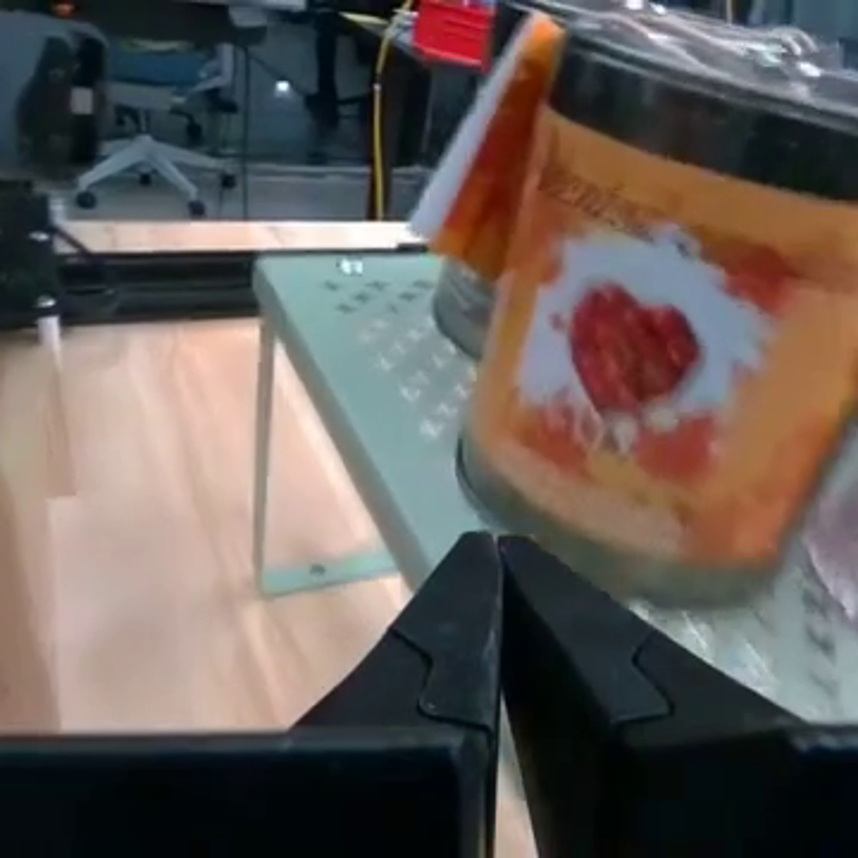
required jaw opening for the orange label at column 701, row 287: 5.9 cm
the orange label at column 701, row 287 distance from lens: 11.0 cm
